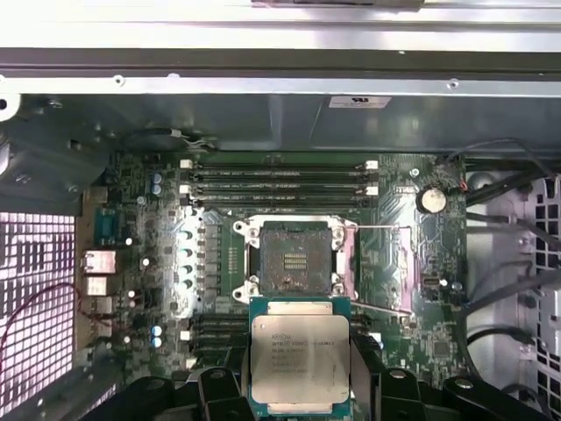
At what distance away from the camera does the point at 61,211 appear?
0.24 m

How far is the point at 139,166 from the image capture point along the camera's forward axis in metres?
0.29

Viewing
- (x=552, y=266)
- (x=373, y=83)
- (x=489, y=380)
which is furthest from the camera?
(x=489, y=380)

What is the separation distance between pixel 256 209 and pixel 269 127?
8.2 cm

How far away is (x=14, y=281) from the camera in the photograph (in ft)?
0.64

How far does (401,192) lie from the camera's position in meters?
0.29

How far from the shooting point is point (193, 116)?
0.671ft

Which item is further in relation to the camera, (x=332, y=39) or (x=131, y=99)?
(x=332, y=39)

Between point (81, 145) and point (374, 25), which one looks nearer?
point (81, 145)

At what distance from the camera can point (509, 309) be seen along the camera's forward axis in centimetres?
30.0

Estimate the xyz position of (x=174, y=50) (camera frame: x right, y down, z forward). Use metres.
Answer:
(-0.043, -0.068, 0.142)

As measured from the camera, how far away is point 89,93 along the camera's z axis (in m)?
0.14

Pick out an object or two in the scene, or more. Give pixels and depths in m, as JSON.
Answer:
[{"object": "cpu", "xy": [300, 355], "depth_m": 0.152}, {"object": "retaining lever", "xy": [379, 227], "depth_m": 0.290}, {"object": "open socket", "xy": [294, 258], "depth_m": 0.286}, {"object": "motherboard", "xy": [141, 254], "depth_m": 0.290}]

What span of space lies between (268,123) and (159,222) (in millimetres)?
134

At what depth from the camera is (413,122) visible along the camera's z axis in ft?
0.69

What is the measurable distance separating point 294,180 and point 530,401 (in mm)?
277

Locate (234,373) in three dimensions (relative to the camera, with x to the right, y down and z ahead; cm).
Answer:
(-1.5, 5.3, 11.7)

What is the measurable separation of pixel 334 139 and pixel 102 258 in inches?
7.69
